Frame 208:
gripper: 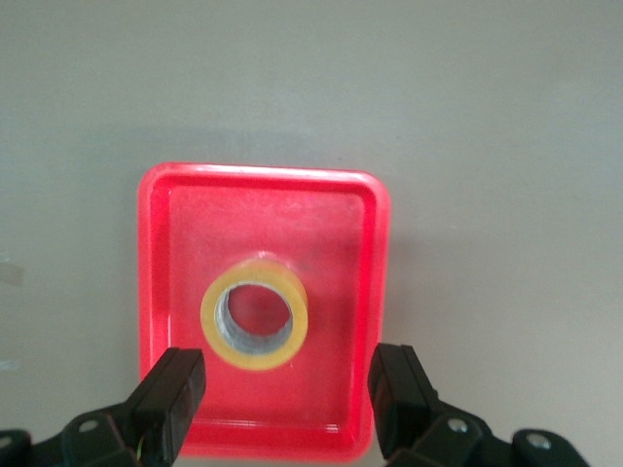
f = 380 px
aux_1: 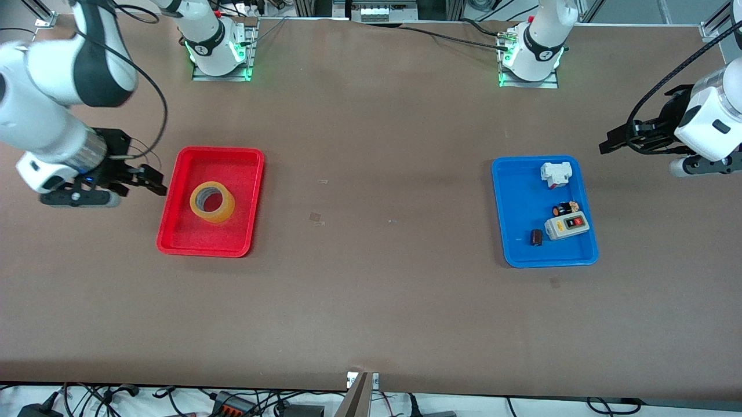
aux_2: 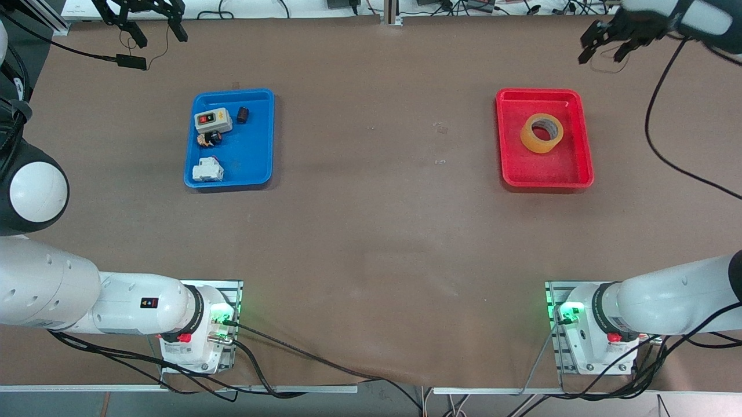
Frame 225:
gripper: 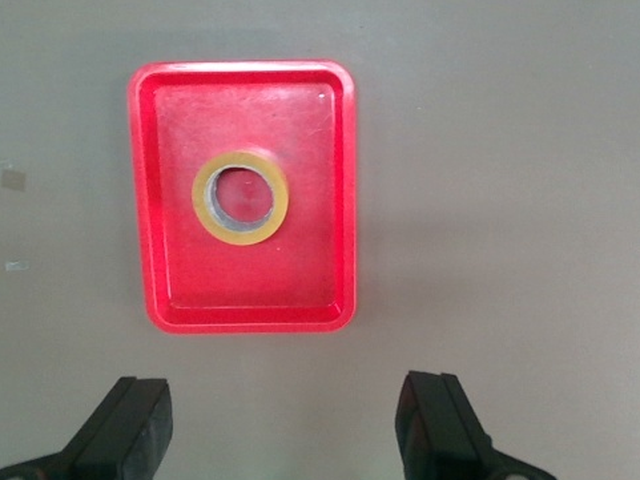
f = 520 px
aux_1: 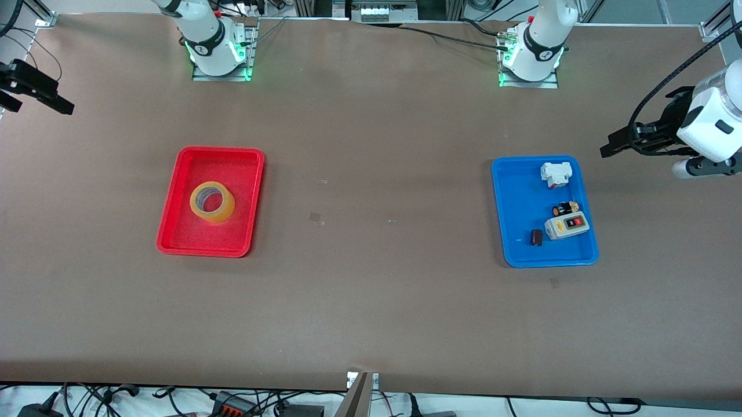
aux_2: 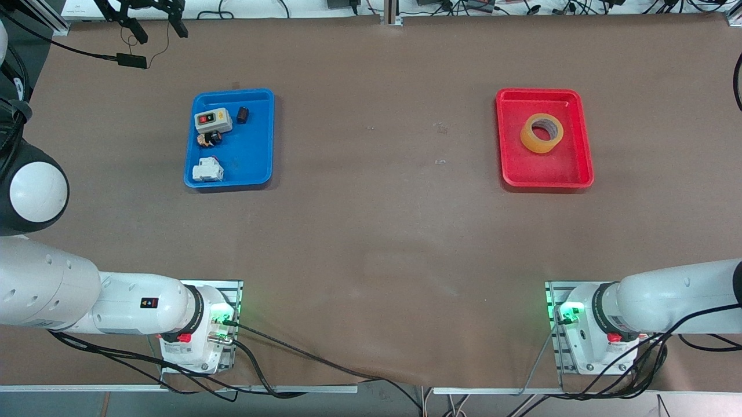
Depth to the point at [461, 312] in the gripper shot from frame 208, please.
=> 437 mm
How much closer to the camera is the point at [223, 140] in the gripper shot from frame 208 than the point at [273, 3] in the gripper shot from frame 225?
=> 180 mm
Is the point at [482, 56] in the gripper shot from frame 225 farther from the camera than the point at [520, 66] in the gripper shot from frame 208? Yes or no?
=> Yes
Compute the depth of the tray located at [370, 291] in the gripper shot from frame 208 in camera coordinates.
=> 410 mm
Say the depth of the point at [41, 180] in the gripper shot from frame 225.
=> 644 mm
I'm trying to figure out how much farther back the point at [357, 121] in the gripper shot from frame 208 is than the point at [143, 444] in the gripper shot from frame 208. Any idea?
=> 269 mm
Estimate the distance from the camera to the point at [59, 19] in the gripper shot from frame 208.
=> 399 mm
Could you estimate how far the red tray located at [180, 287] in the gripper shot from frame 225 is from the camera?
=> 673 mm
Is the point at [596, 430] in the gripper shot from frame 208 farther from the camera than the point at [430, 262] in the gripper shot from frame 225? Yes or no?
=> No
